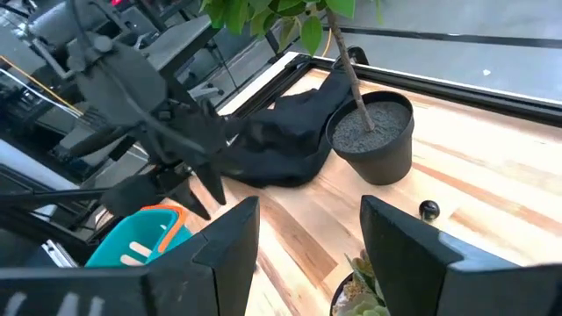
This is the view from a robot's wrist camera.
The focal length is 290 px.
Measured from the fingertips in the gripper frame, the dark cherry located at (430, 211) lies 17.2 centimetres right, 13.3 centimetres down and 21.7 centimetres forward.
